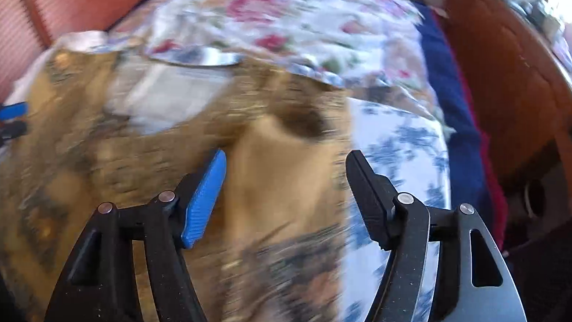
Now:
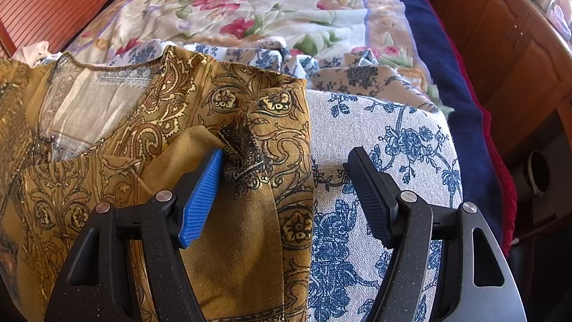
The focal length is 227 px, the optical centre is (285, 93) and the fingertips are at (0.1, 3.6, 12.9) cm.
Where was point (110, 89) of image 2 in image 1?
[189, 81]
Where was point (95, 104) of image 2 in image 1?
[175, 91]
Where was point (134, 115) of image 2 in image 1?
[219, 103]
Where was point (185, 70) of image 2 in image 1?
[260, 75]
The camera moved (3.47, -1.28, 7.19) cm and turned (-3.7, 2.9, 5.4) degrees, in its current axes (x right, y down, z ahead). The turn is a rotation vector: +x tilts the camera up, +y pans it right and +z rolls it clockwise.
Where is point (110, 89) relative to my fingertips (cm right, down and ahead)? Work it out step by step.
Match in image 1: (189, 81)
Lens distortion: too large to triangulate
Depth by eye ~ 15.4 cm
Right of the camera ~ -15.2 cm
Down from the camera ~ -0.4 cm
From the fingertips = (right, down, depth) - fingertips = (-15.2, -0.4, 15.4) - (0.1, 3.6, 12.9) = (-15.3, -4.0, 2.5) cm
Would closing now pinch that exact spot? no
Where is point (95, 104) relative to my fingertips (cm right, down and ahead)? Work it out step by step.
Match in image 1: (175, 91)
Lens distortion: too large to triangulate
Depth by eye ~ 14.4 cm
Right of the camera ~ -16.4 cm
Down from the camera ~ 0.9 cm
From the fingertips = (right, down, depth) - fingertips = (-16.4, 0.9, 14.4) - (0.1, 3.6, 12.9) = (-16.5, -2.7, 1.5) cm
Would closing now pinch that exact spot? no
